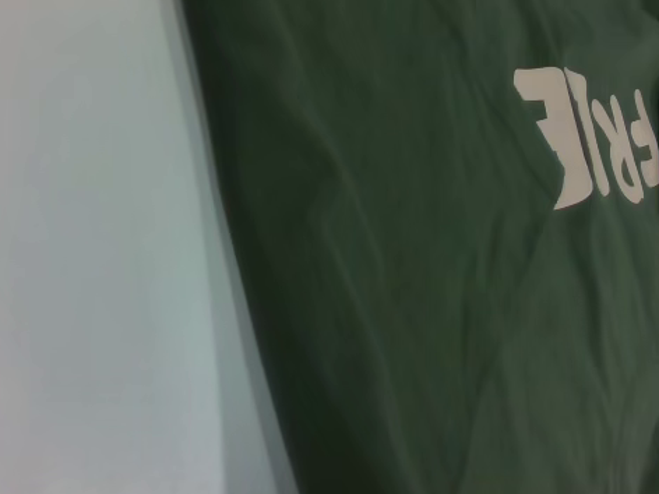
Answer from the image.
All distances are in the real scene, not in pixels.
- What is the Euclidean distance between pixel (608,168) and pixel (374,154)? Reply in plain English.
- Roughly 17.8 cm in a straight line.
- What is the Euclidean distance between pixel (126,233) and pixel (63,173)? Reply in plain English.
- Roughly 1.7 cm in a straight line.
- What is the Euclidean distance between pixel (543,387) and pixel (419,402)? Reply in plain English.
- Roughly 7.5 cm in a straight line.
